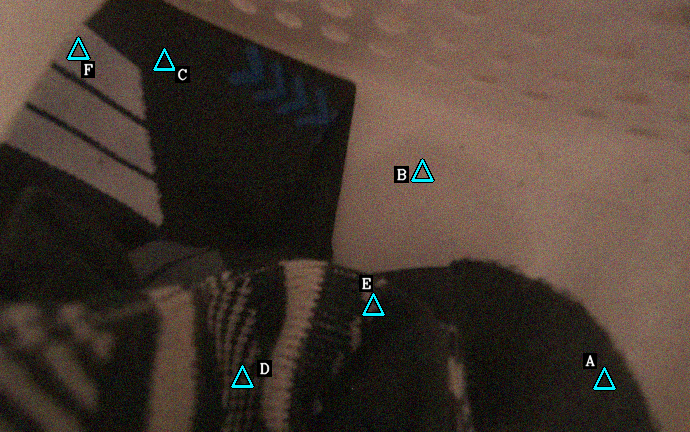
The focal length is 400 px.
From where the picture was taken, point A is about 10.7 centimetres away.
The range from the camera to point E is 8.5 centimetres.
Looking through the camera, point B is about 14.5 centimetres away.
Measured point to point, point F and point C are 2.5 centimetres apart.
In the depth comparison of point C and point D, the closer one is point D.
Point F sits 10.4 centimetres from the camera.
